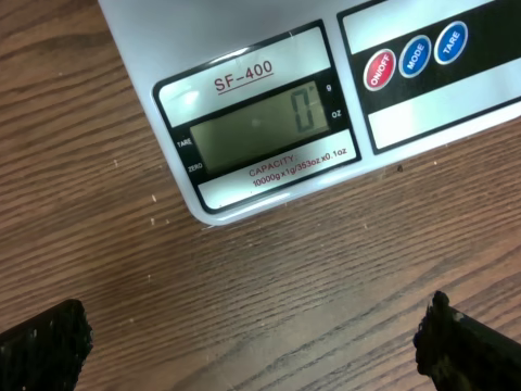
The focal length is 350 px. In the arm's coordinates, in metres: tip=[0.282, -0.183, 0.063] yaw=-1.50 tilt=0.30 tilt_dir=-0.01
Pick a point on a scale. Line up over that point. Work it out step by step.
Scale: pixel (300, 91)
Going straight down, the gripper lands at: (256, 245)
Offset right in the picture ≈ 0.016 m
Offset up in the picture ≈ 0.067 m
Picture right, in the arm's axes = (cos(yaw), sin(yaw)) = (cos(-1.50), sin(-1.50)) = (0.071, -0.997)
Picture up, in the arm's axes = (-sin(yaw), cos(yaw)) = (0.997, 0.071)
Move = offset right × picture right + offset up × picture up = 0.016 × (0.071, -0.997) + 0.067 × (0.997, 0.071) = (0.068, -0.011) m
Goal = tip + move = (0.282, -0.183) + (0.068, -0.011) = (0.350, -0.194) m
Length of the move = √(0.068² + (-0.011)²) = 0.069 m
Lined up before moving (within 0.02 m)? 0.069 ≥ 0.02, so no
